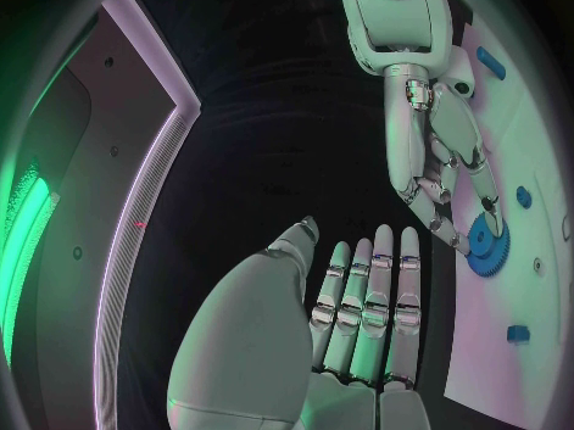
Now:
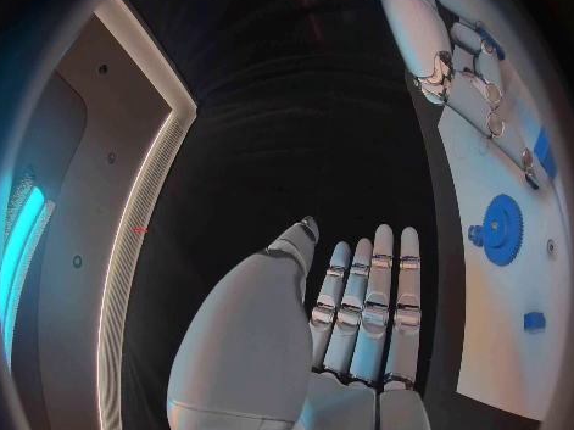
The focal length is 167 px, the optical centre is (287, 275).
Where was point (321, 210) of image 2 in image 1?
[321, 210]
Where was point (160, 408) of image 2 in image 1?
[158, 406]
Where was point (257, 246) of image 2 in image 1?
[257, 246]
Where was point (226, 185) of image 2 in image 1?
[227, 184]
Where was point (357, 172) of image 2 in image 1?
[357, 177]
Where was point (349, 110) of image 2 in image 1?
[351, 115]
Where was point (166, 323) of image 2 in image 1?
[165, 318]
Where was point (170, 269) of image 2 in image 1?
[170, 265]
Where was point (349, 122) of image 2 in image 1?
[351, 127]
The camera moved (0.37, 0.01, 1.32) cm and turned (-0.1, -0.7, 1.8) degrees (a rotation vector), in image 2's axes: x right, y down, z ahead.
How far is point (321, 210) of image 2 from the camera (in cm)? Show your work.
Same point in image 1: (321, 210)
Lens distortion: too large to triangulate
Depth ≈ 64.3 cm
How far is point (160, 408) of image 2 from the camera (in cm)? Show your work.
Same point in image 1: (158, 406)
Lens distortion: too large to triangulate
Depth ≈ 68.5 cm
